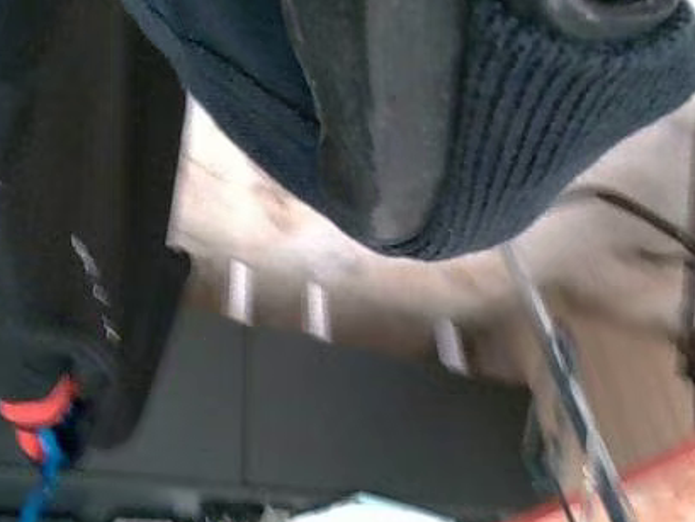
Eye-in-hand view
Could you tell me how far apart the surface at (367,28) and the surface at (316,510) really are? 1163 mm
Tell me which of the surface at (350,502) and the surface at (345,0) sits nearer to the lens. the surface at (345,0)
Please determine how far apart the surface at (446,19) and the surface at (345,0) are. 17 mm
What depth does the camera see the surface at (366,7) at? 100 mm
Work out how far the surface at (350,502) is from the surface at (366,7). 1134 mm
Camera-wise, the surface at (367,28) or the surface at (63,245), which is closer? the surface at (367,28)
